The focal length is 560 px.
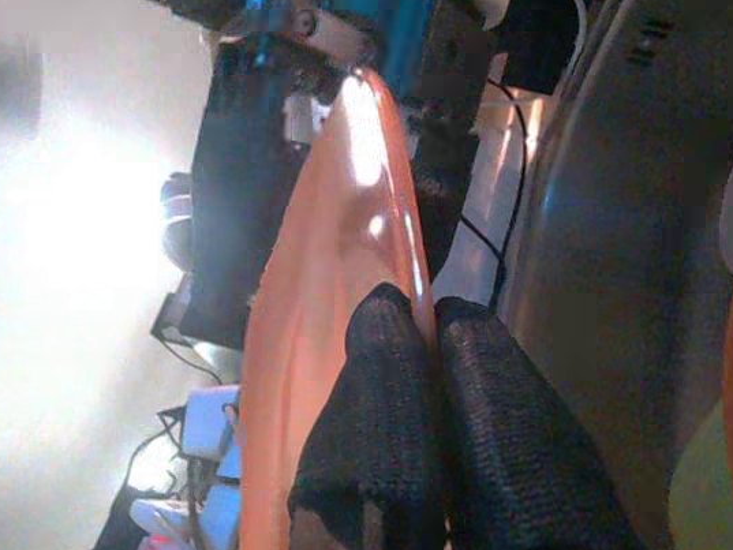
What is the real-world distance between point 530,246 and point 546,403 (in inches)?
20.95

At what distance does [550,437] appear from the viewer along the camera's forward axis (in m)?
0.060

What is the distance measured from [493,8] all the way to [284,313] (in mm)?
122

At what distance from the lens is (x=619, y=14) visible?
1.382 feet

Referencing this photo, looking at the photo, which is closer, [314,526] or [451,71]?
[314,526]

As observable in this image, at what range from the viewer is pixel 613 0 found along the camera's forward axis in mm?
438

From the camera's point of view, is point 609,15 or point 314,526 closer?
point 314,526

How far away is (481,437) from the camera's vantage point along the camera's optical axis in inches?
2.45

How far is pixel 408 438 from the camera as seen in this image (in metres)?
0.061

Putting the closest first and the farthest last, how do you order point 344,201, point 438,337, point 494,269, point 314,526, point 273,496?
point 314,526 < point 438,337 < point 344,201 < point 273,496 < point 494,269

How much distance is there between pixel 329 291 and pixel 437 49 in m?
0.080

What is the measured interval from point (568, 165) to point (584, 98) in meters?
0.071

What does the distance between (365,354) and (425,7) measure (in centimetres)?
12.5

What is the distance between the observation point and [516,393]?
6.5 cm

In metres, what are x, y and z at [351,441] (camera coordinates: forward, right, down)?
(0.062, -0.002, 0.019)

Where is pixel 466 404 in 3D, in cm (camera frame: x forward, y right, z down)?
(6.7, 1.2, 1.6)

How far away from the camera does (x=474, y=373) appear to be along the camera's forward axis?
0.069 meters

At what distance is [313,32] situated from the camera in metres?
0.159

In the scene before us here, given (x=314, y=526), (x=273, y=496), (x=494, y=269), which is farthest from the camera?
(x=494, y=269)

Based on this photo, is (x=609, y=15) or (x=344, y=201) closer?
(x=344, y=201)

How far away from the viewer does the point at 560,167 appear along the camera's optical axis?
21.65 inches

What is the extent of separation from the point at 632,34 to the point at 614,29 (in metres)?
0.014

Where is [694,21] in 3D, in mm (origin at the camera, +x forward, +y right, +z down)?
(397, 241, -187)
